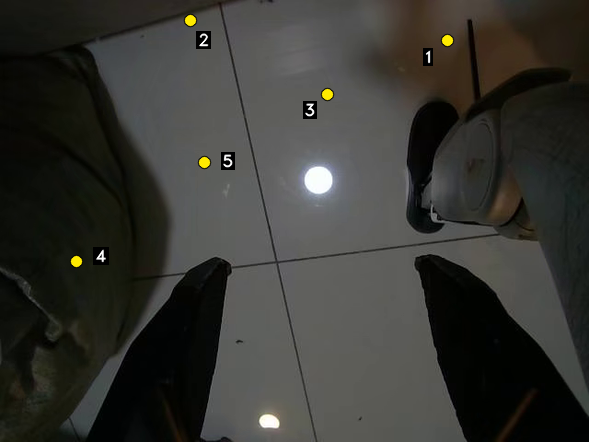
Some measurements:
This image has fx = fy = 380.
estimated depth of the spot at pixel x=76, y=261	40.5 centimeters
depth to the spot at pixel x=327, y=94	55.3 centimeters
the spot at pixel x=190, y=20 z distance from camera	53.3 centimeters
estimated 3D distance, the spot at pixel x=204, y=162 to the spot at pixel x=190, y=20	20.3 centimeters
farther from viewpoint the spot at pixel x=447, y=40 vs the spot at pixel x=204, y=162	the spot at pixel x=204, y=162
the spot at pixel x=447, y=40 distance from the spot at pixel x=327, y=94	17.6 centimeters
